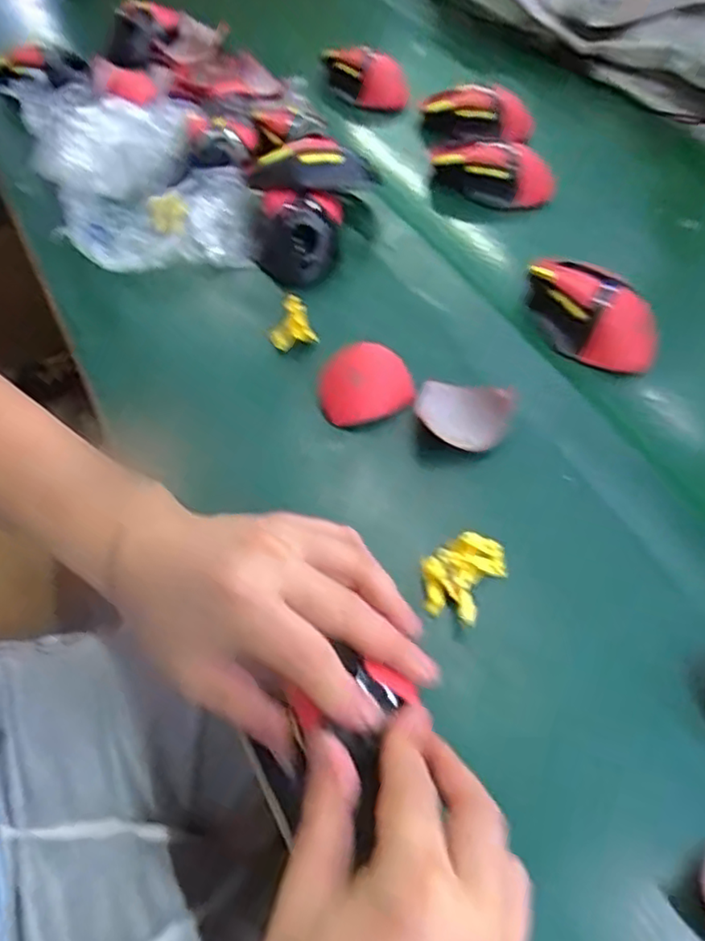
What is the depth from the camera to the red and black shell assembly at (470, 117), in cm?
70.0
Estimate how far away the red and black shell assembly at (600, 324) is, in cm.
47.8
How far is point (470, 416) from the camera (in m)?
0.406
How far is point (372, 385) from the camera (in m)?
0.420
